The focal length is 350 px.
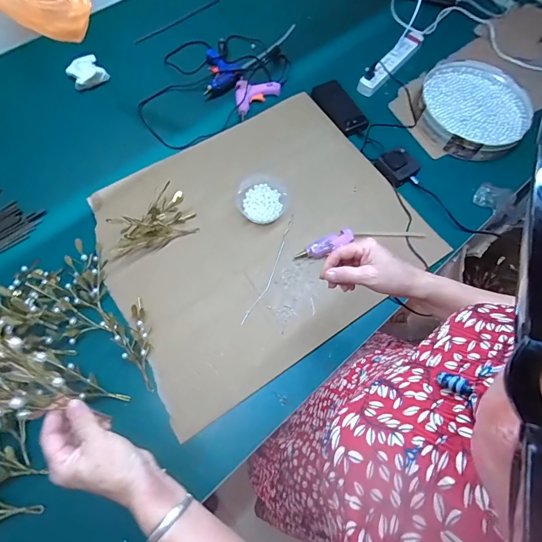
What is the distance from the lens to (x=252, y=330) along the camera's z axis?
66.7 cm

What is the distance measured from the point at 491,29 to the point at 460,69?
273 millimetres

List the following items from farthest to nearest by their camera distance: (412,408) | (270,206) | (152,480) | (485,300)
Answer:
(270,206)
(485,300)
(152,480)
(412,408)

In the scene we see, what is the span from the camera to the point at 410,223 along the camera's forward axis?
750mm

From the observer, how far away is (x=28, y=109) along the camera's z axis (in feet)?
2.862

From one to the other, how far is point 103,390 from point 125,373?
5.0 cm

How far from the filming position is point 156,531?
1.117 ft

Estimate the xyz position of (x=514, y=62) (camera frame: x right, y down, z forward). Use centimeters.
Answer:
(66.2, -56.7, 96.4)

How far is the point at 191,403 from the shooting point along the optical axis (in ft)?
2.021

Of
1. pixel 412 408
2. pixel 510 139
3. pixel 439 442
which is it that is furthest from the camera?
pixel 510 139

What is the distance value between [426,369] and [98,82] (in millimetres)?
1009

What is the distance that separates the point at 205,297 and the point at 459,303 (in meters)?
0.425

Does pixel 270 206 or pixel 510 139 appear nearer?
pixel 270 206

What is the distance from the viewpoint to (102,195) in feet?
2.513

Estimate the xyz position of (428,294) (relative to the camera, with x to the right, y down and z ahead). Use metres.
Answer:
(0.193, 0.029, 0.434)

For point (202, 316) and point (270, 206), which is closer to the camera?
point (202, 316)

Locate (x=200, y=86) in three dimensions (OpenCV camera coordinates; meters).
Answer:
(-0.178, -0.468, 0.898)

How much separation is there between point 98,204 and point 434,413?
75.1 centimetres

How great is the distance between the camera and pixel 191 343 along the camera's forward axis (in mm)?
654

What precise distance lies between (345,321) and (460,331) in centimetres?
36.1

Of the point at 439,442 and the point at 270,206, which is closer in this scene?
the point at 439,442

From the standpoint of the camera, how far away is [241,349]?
26.05 inches

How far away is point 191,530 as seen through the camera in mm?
347
